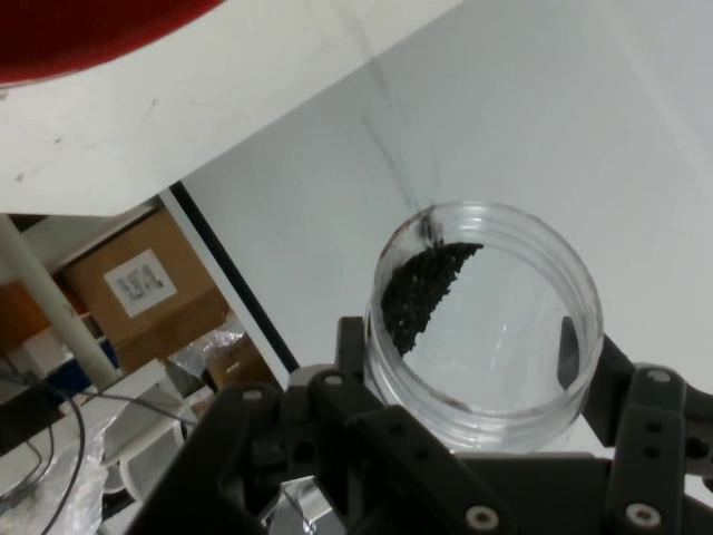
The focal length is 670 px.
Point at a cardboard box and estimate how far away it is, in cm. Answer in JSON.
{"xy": [149, 292], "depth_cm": 125.9}
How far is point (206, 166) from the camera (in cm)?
110.2
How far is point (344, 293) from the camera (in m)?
1.083
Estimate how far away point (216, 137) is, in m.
0.656
